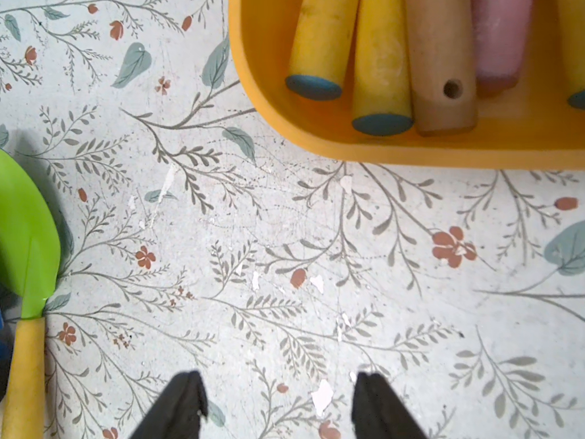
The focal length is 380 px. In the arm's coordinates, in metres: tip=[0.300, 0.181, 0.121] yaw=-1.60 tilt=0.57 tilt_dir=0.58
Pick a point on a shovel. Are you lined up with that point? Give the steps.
Shovel: at (19, 232)
Spot straight below the gripper: (357, 278)
Gap right in the image: about -0.232 m
Gap up in the image: about 0.012 m
Image right, in the arm's axes = (cos(yaw), sin(yaw)) = (cos(-1.60), sin(-1.60)) = (-0.029, -1.000)
Image up, in the arm's axes = (-sin(yaw), cos(yaw)) = (1.000, -0.029)
Move = gap right * image right + gap up * image up = -0.232 * (-0.029, -1.000) + 0.012 * (1.000, -0.029) = (0.019, 0.232) m
Target = tip + move = (0.300, 0.181) + (0.019, 0.232) = (0.319, 0.413) m
Distance to move = sqrt(0.019^2 + 0.232^2) = 0.233 m
Lined up (within 0.02 m)? 0.233 >= 0.02, so no
